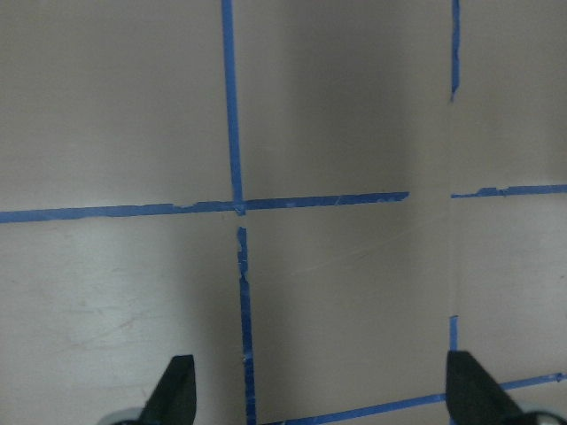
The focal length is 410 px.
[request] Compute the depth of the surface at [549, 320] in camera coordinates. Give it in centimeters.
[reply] The depth is 51.1cm.
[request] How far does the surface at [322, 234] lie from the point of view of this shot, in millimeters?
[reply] 434mm, roughly.
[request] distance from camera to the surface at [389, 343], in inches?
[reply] It's about 18.3in away.
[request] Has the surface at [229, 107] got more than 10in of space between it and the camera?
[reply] Yes
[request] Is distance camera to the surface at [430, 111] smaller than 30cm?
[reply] No
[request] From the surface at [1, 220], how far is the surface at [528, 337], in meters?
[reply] I'd say 0.590m.
